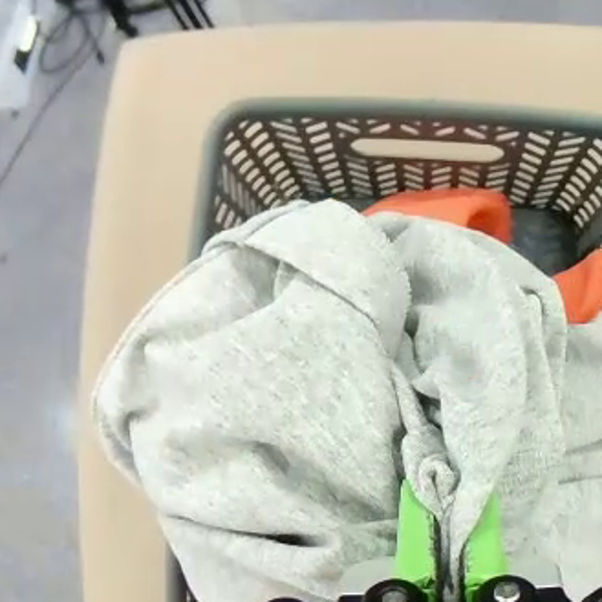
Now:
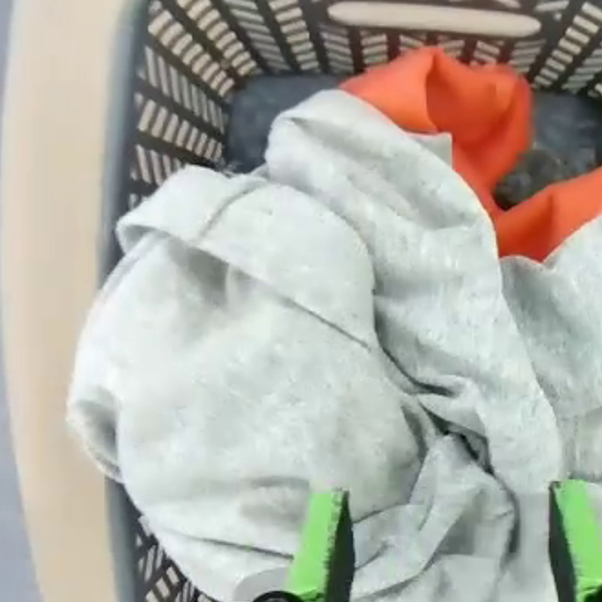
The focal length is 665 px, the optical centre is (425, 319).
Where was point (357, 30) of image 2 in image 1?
[373, 160]
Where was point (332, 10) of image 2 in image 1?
[354, 144]
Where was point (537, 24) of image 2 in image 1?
[500, 152]
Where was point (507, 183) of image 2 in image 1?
hidden
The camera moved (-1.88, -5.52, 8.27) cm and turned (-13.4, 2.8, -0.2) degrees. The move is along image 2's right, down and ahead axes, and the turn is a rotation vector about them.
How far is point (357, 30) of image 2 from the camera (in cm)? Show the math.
Same point in image 1: (373, 160)
Lens distortion: too large to triangulate
Estimated depth ≈ 25.9 cm
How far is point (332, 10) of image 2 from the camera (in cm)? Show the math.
Same point in image 1: (354, 144)
Lens distortion: too large to triangulate
Estimated depth ≈ 23.9 cm
